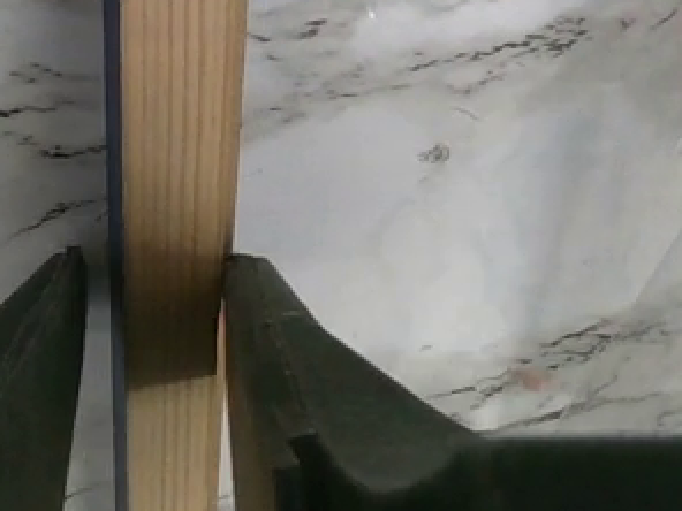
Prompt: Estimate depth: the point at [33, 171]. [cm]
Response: 13.6 centimeters

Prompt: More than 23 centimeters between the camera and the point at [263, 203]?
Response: no

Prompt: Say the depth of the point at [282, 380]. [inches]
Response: 3.7 inches

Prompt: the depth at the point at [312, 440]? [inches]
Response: 3.0 inches

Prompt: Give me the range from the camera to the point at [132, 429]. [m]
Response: 0.149 meters

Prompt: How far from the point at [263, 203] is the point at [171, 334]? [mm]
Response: 29 millimeters

